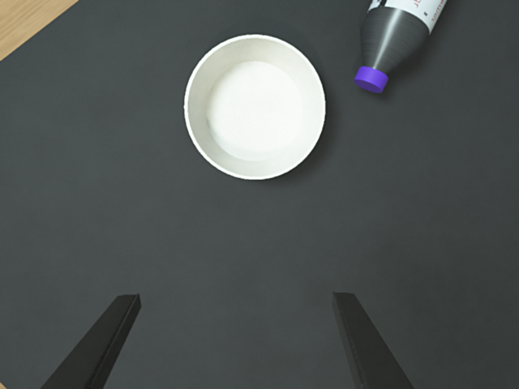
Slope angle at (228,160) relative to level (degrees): 73
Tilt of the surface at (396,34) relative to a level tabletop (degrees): 31
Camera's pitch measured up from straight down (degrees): 11
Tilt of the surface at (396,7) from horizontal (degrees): 28
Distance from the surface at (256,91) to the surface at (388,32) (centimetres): 13.7
